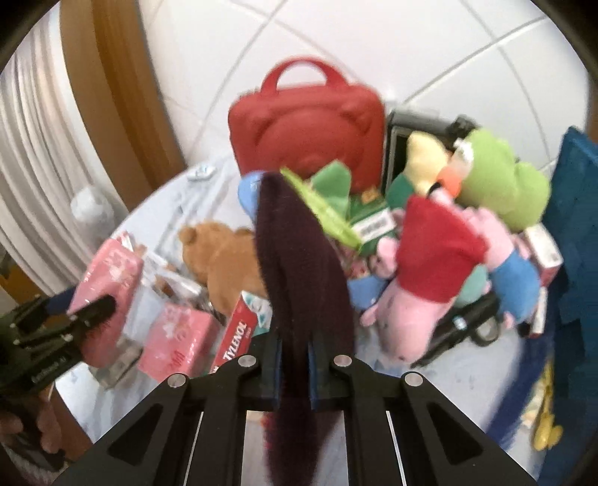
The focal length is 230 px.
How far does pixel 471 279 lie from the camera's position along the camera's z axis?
230mm

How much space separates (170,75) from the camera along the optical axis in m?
0.515

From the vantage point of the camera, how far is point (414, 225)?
214 millimetres

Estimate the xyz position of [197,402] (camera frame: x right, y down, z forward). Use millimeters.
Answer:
(-30, 47, 57)

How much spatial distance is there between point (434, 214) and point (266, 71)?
0.587 metres

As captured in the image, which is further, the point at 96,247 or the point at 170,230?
the point at 96,247

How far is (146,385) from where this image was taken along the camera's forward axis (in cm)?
25.5

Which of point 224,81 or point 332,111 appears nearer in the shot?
point 332,111

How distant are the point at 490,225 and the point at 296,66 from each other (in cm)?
57.2

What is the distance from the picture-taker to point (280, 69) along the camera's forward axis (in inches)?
12.16

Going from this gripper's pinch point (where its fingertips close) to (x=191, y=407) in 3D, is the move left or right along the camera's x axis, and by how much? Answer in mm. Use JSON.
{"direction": "left", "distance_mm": 33}

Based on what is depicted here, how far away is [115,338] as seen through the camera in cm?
14.8

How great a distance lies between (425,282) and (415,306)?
0.028 metres

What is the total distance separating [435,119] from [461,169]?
0.591 ft

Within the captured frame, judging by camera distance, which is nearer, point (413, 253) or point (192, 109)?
point (413, 253)

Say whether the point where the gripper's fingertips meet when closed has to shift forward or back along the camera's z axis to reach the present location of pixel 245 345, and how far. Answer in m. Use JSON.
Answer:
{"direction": "forward", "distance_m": 0.083}

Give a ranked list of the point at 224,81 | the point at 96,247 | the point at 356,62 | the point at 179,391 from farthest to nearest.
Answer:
the point at 96,247, the point at 224,81, the point at 356,62, the point at 179,391

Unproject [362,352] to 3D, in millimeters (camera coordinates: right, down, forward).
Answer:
(87, 126, 269)

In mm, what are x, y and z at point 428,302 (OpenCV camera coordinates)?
(140, 50, 208)

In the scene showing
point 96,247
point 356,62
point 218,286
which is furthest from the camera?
point 96,247

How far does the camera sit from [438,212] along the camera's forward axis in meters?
0.191

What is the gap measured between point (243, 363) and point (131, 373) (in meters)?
0.347

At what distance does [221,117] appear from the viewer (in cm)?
62.2

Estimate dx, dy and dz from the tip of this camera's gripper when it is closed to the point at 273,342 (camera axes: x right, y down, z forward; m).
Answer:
(-0.010, -0.001, -0.041)

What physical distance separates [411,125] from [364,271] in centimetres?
27.4

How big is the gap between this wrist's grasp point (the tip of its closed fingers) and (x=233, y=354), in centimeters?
11.5

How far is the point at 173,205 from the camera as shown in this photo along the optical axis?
1.835 feet
